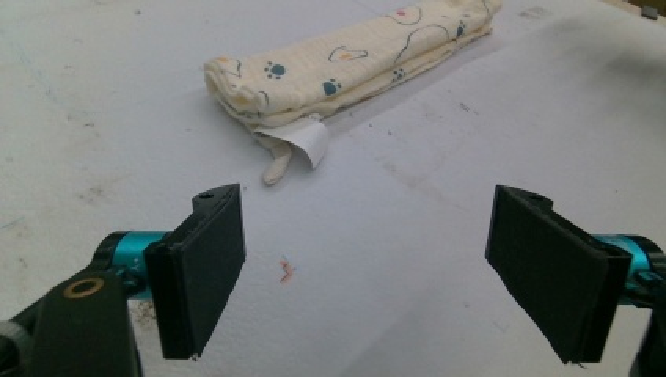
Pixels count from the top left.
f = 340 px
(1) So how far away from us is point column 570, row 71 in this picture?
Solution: Approximately 32.5 cm.
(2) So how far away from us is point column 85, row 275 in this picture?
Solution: Approximately 6.5 cm.
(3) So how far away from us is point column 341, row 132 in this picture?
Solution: Approximately 22.8 cm.
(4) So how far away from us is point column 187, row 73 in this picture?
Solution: Approximately 24.8 cm.
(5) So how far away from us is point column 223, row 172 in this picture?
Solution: Approximately 19.4 cm.
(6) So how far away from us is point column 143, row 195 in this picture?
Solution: Approximately 17.8 cm.
